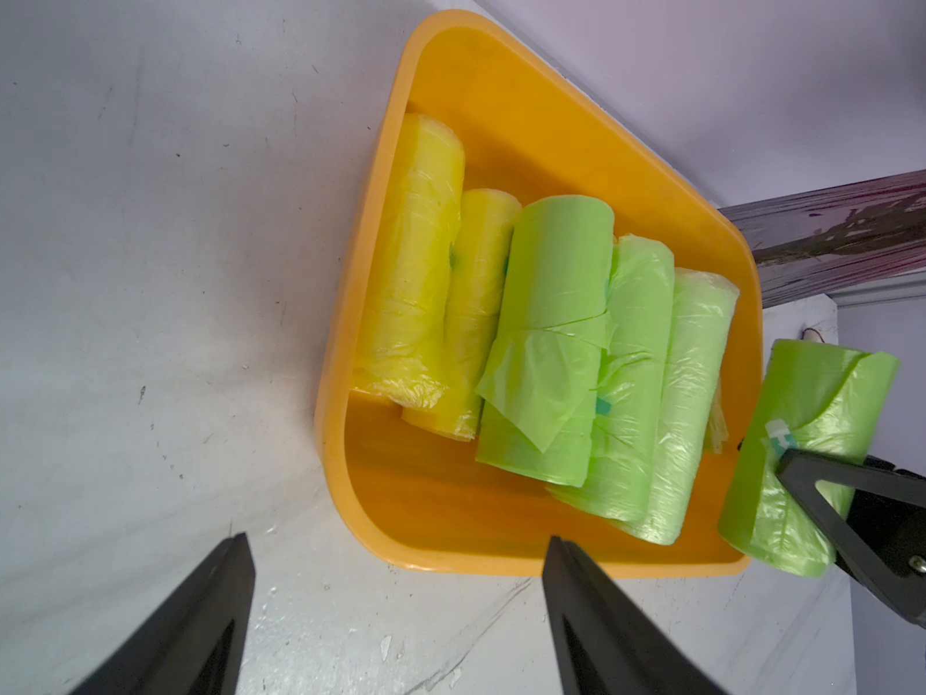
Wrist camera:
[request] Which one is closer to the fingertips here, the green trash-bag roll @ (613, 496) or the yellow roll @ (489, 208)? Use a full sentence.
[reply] Of the green trash-bag roll @ (613, 496) and the yellow roll @ (489, 208), the fingers are closer to the green trash-bag roll.
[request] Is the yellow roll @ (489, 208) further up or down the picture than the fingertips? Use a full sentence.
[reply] In the picture, the yellow roll @ (489, 208) appears further up.
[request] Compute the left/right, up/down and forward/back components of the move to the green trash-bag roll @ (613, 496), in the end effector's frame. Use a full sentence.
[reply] You'd move 9.7 cm to the right, 6.1 cm down and 7.6 cm forward.
